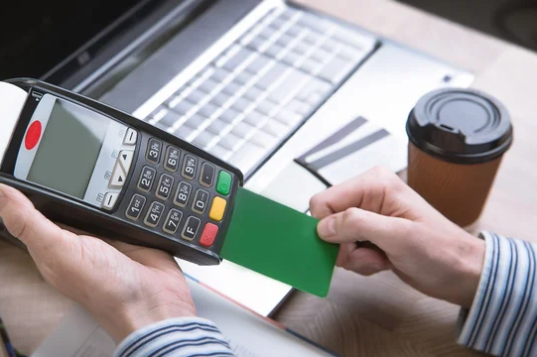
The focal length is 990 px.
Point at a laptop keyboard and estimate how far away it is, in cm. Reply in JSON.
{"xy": [262, 86], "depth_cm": 79.8}
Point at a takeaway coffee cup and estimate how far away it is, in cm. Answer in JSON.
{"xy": [457, 150], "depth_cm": 66.4}
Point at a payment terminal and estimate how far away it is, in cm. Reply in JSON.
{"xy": [97, 169], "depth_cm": 64.7}
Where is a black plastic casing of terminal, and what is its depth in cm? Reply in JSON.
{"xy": [84, 209], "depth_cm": 63.0}
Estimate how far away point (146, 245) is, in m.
0.661
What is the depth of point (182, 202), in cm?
66.3
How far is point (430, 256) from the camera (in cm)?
65.4
